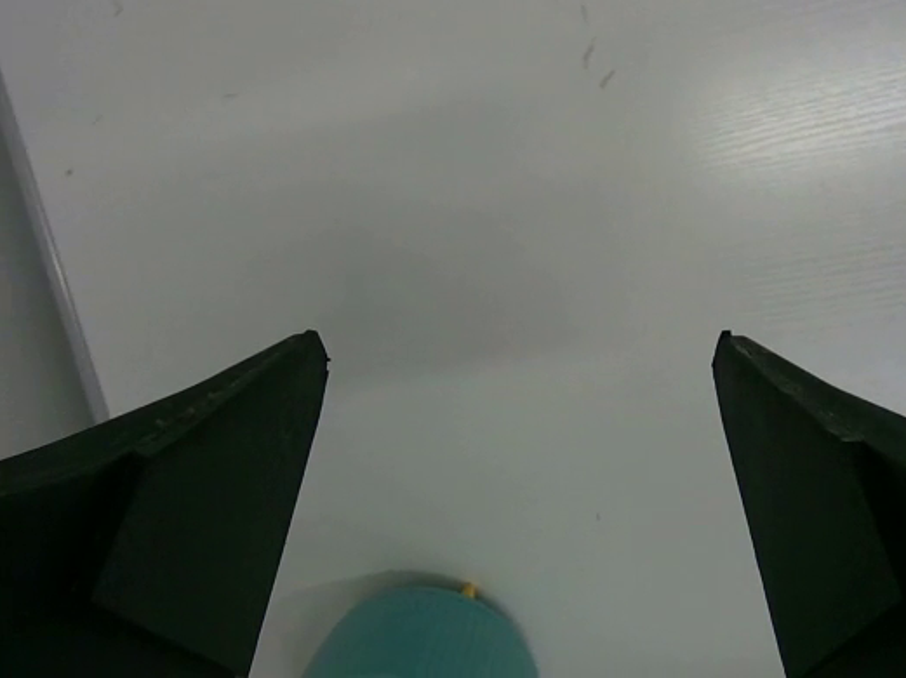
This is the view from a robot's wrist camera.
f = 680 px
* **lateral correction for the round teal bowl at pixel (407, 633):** left
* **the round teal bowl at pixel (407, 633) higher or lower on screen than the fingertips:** lower
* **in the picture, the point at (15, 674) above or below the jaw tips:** below
